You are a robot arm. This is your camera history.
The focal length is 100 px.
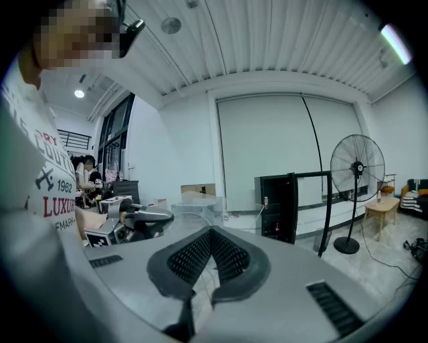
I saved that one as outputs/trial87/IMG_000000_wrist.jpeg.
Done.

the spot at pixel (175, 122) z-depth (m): 1.77
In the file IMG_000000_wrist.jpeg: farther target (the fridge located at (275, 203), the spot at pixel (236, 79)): spot at pixel (236, 79)
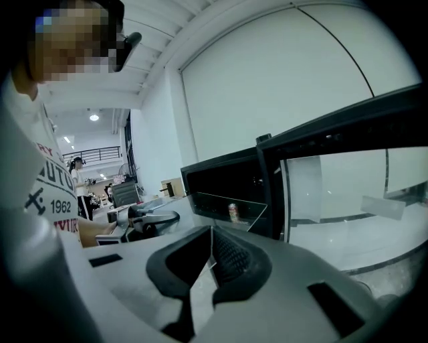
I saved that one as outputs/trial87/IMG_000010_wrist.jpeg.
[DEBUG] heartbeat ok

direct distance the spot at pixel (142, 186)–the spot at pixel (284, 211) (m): 2.87
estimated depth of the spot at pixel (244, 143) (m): 0.82
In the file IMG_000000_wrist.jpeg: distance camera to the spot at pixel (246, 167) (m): 1.48
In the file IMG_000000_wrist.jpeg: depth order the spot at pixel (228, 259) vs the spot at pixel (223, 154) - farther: spot at pixel (223, 154)
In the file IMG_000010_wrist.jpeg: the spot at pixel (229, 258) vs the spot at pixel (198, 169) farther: spot at pixel (198, 169)
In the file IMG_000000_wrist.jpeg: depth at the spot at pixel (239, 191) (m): 1.47
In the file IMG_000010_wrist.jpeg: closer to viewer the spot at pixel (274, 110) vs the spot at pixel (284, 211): spot at pixel (284, 211)
